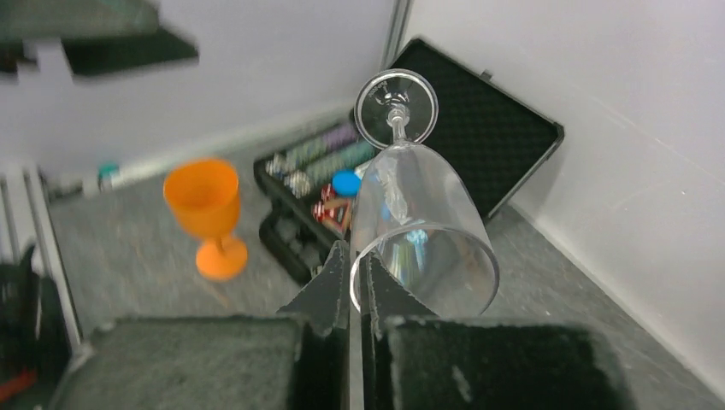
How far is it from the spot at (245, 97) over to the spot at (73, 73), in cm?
Best guess: 52.6cm.

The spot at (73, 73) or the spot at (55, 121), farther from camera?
The spot at (55, 121) sits farther back.

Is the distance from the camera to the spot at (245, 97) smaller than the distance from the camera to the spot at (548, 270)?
No

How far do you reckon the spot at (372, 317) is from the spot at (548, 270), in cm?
About 65.1cm, straight-line.

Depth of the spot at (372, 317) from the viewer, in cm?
It's roughly 7.6cm from the lens.

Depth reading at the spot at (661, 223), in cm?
54.4cm.

